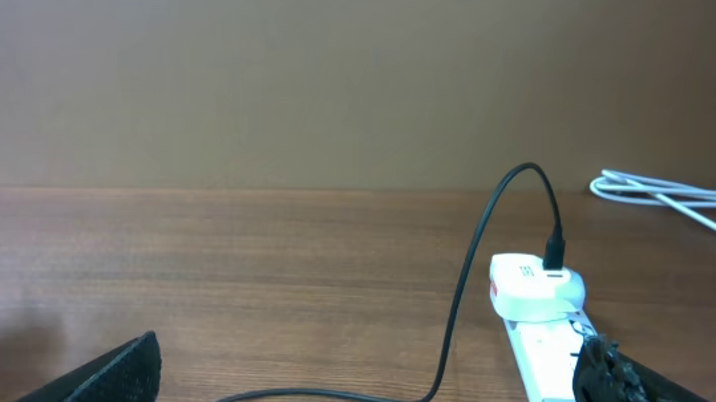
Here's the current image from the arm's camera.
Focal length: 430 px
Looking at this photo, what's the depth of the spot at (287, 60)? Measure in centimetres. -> Its depth is about 56.7 centimetres.
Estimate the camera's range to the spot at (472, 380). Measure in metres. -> I'd say 0.315 metres.
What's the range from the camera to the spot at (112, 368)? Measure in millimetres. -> Approximately 79 millimetres.
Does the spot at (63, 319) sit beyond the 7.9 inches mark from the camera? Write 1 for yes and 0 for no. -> 1
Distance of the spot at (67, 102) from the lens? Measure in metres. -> About 0.609 metres from the camera.
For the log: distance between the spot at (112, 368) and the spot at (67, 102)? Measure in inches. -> Estimated: 26.2 inches.
